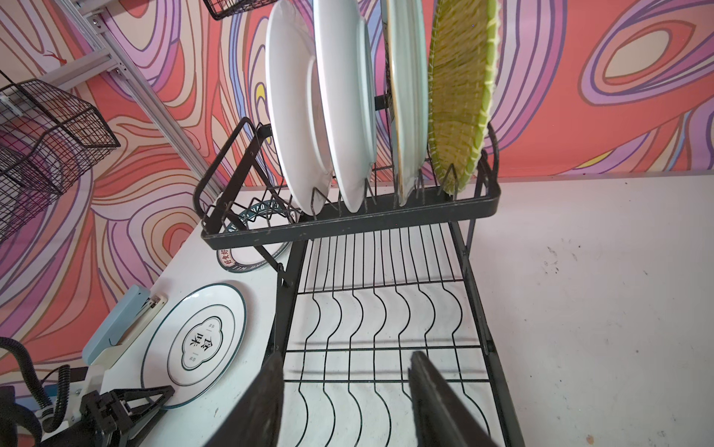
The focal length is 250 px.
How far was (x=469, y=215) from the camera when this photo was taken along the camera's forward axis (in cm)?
19.1

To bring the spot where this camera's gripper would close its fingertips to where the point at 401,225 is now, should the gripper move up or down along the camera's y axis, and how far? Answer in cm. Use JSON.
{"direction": "up", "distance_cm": 4.8}

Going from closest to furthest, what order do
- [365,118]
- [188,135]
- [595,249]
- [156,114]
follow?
1. [365,118]
2. [595,249]
3. [156,114]
4. [188,135]

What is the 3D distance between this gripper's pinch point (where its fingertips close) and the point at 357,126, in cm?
14.5

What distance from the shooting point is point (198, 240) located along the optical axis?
665mm

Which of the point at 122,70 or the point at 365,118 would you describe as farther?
the point at 122,70

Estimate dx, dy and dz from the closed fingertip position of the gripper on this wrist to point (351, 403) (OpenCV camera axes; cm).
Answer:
(1.3, 16.6, 22.6)

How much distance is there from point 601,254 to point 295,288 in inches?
18.70

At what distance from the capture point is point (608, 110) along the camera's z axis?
0.408 meters

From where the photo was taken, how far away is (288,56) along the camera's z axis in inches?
7.31

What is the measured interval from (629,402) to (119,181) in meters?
0.936

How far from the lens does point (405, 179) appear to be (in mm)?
178

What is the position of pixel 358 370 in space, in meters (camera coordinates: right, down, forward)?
(0.022, 0.187, 0.339)

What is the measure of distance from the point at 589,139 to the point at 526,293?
30.1 cm

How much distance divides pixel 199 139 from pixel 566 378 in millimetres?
881

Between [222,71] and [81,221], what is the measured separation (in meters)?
0.425

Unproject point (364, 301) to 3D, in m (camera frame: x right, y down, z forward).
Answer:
(0.035, 0.117, 0.398)

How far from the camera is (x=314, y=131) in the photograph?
212 mm

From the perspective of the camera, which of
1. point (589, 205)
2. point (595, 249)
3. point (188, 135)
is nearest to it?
point (595, 249)

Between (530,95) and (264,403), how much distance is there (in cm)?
55.3

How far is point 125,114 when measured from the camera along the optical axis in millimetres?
599

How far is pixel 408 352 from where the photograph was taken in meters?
0.336

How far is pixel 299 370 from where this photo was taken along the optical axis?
14.15 inches

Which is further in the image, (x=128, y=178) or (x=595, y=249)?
(x=128, y=178)

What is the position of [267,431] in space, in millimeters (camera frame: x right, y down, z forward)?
(-22, 57, 73)

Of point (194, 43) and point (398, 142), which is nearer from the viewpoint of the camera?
point (398, 142)

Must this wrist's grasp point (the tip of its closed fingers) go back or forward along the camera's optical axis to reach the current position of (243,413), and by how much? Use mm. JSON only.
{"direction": "back", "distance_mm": 30}
